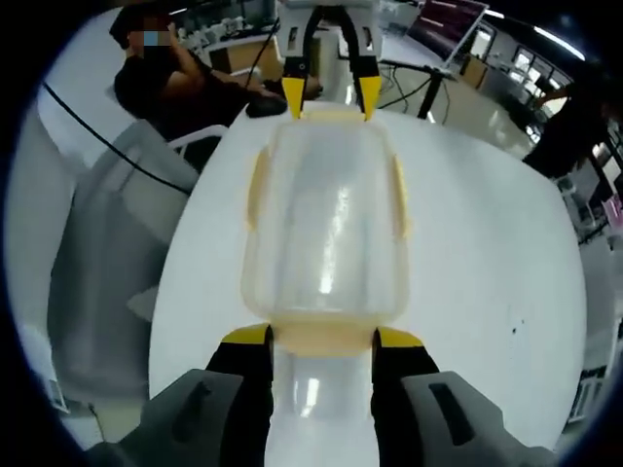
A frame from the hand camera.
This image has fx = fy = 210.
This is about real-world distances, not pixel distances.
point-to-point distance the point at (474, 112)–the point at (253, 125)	106 inches.
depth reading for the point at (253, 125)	15 inches.
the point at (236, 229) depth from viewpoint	11 inches.
